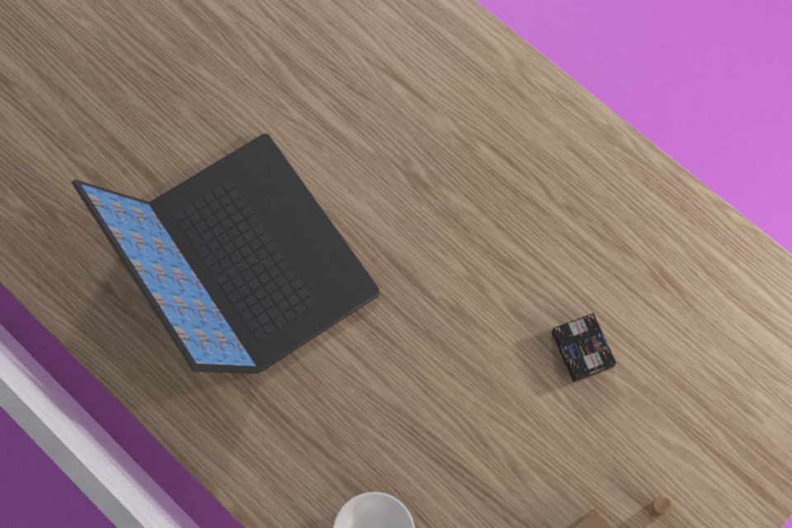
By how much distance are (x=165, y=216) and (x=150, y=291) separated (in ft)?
0.886

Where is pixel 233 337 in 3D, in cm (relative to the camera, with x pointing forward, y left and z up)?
(175.9, 25.6, -11.6)

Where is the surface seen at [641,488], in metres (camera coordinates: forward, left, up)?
(1.721, -0.377, -0.345)

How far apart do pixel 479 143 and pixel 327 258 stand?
1.090 feet

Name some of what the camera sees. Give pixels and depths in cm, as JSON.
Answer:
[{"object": "box", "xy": [583, 347], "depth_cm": 176.3}]

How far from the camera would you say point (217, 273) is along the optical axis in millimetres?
1818

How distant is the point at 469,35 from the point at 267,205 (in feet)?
1.563

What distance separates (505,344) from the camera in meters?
1.796

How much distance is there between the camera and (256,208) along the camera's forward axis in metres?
1.857

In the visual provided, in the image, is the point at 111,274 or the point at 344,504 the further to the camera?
the point at 111,274

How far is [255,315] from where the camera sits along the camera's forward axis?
179.5cm

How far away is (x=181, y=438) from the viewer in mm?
1742

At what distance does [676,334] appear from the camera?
180.3 cm

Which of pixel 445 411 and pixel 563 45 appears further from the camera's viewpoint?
pixel 563 45

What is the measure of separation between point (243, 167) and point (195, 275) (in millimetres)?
208

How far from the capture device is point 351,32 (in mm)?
1983

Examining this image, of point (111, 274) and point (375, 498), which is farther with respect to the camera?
point (111, 274)

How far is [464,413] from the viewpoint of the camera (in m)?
1.758
